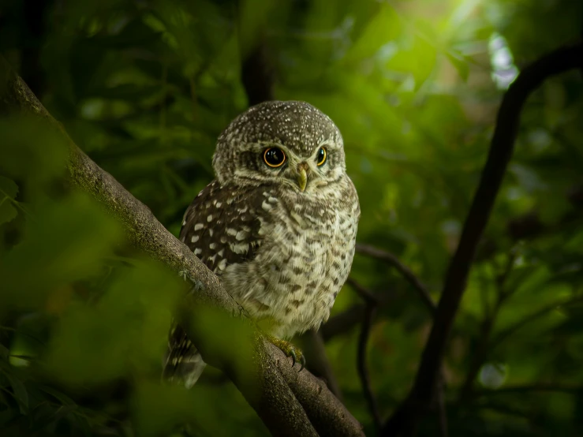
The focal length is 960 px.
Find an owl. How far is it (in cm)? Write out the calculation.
Pixel: (273, 224)
Endpoints: (190, 385), (306, 103)
Apparent size = sqrt((306 - 190)^2 + (385 - 103)^2) = 305 px
Actual size: about 17.8 cm
Distance = focal length * actual size / apparent size = 960 * 17.8 / 305 = 56.0 cm
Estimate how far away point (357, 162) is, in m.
0.666
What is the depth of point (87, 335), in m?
0.337
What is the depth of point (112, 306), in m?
0.349
